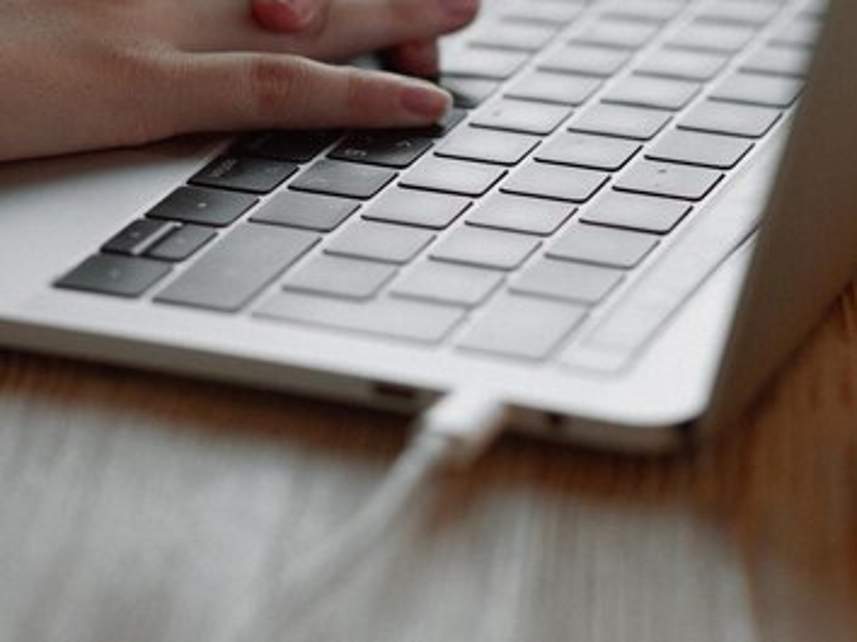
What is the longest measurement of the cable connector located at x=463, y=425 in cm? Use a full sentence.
The actual length of the cable connector located at x=463, y=425 is close to 1.9 centimetres.
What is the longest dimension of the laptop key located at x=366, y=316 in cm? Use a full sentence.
The maximum extent of the laptop key located at x=366, y=316 is roughly 4.2 centimetres.
